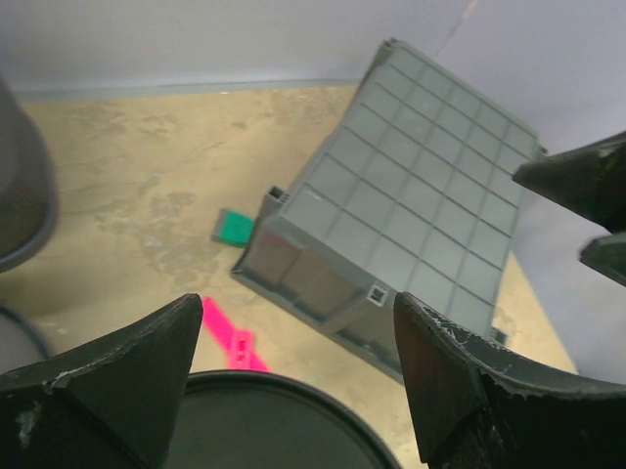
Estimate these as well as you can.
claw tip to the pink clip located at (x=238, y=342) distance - 0.347 m.
